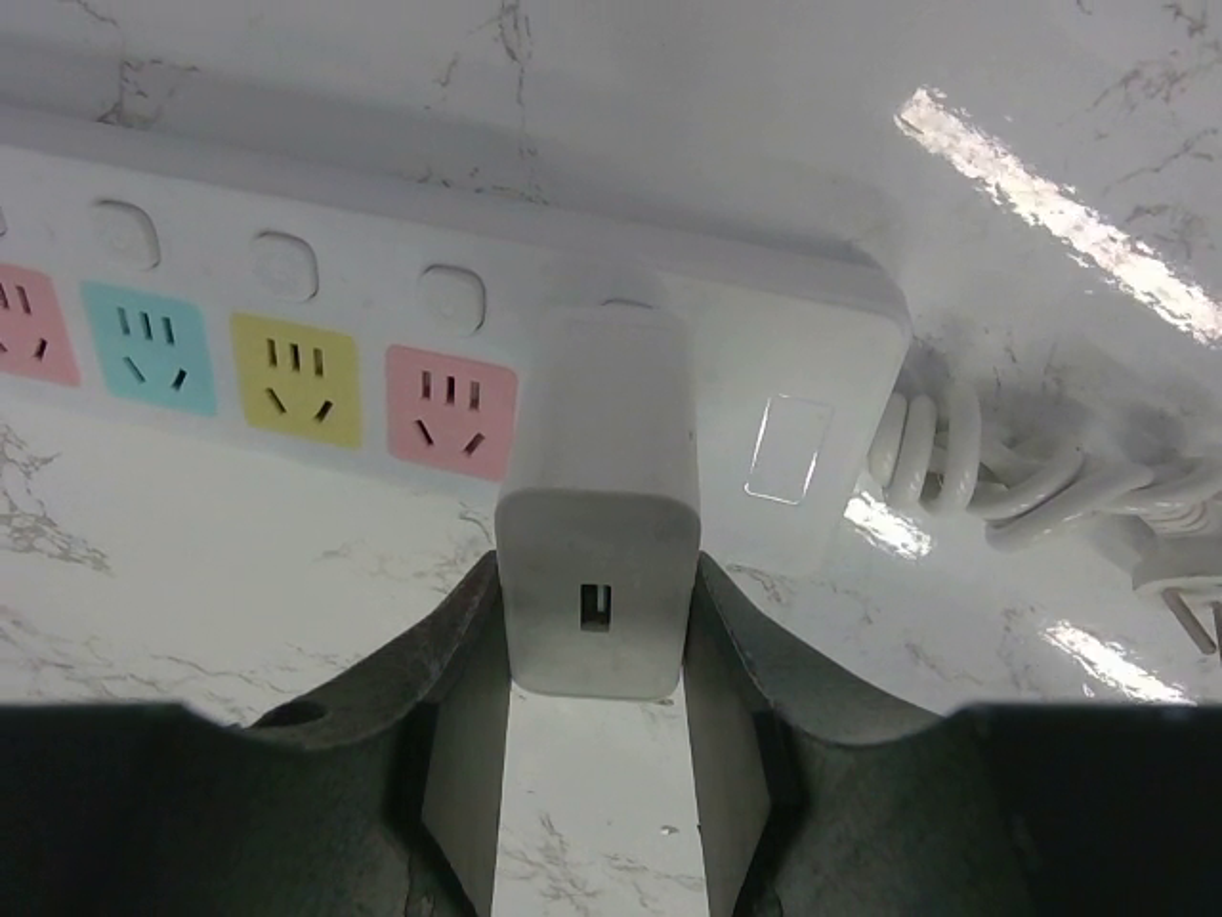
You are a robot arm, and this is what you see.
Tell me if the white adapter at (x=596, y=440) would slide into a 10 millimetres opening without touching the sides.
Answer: no
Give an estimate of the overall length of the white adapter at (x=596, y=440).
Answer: My estimate is 74 millimetres.
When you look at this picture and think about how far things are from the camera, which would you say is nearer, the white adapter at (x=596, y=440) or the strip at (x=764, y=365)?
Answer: The white adapter is the nearer one.
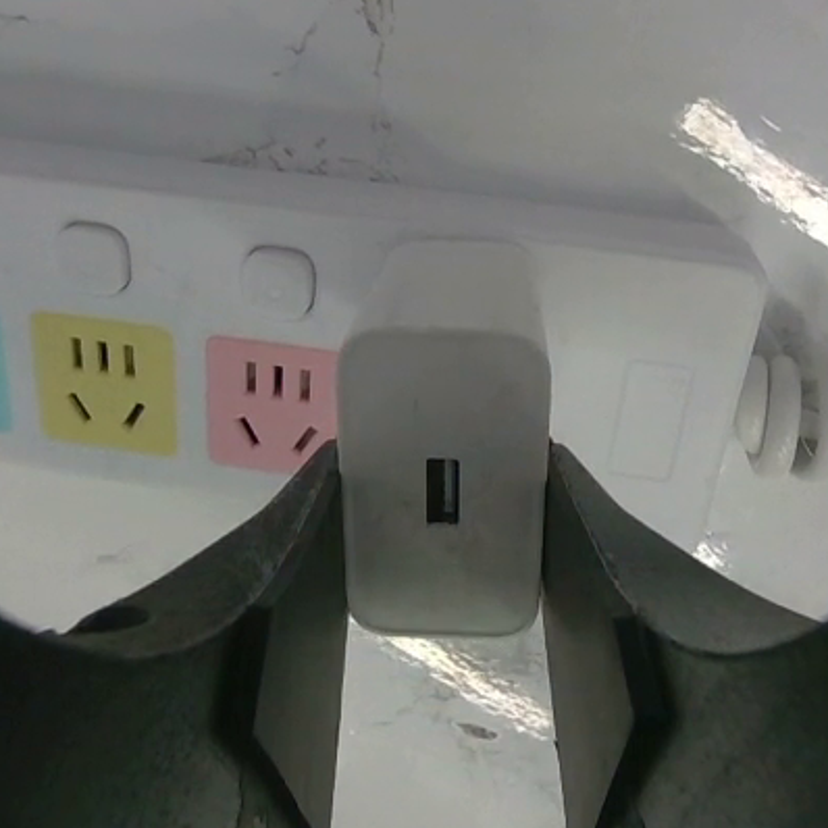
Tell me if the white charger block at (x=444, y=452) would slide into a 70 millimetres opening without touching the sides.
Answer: yes
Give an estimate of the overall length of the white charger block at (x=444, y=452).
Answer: My estimate is 72 millimetres.
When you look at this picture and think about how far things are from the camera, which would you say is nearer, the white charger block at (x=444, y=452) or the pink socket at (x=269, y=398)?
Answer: The white charger block is the nearer one.
